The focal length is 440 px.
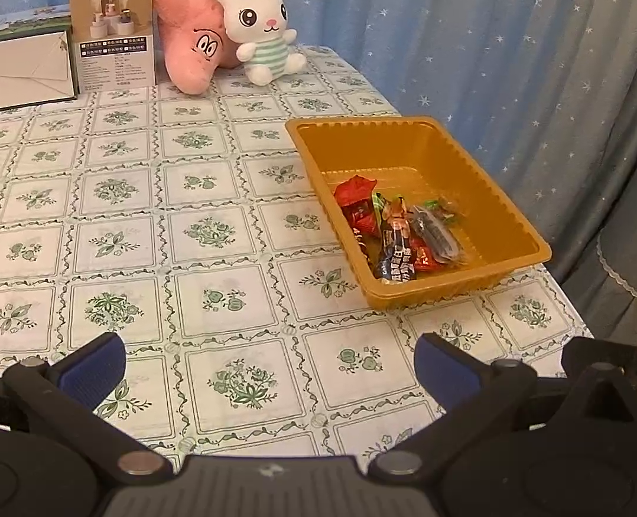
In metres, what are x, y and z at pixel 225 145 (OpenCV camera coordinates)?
(-0.120, -0.148, 0.555)

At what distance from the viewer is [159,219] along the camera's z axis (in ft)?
1.471

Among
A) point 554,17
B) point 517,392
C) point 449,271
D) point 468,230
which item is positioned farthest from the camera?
point 554,17

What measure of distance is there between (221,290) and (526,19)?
1018 mm

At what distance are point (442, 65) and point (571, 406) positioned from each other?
3.458 feet

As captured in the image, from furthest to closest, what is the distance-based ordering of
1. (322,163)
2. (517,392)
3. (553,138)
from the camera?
(553,138)
(322,163)
(517,392)

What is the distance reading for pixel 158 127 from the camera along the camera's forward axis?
0.565 metres

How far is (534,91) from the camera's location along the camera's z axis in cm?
106.6

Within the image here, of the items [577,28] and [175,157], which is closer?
[175,157]

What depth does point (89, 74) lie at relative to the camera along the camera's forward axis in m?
0.600

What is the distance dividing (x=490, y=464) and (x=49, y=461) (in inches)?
2.69

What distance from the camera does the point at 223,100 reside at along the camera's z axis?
64.3 cm

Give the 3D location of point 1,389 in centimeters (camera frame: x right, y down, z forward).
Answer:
(-6.9, 3.1, 7.7)

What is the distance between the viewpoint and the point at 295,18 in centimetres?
83.0

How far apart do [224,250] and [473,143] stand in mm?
996

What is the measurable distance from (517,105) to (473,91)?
0.554ft

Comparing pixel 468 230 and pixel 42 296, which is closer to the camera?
pixel 42 296

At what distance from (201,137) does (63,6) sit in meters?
0.427

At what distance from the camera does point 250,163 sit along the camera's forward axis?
0.538 meters

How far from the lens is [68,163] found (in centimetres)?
48.4

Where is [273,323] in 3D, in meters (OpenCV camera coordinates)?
(-0.038, 0.057, 0.382)

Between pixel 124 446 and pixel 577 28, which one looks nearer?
pixel 124 446

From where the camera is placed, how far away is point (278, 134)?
1.944 feet
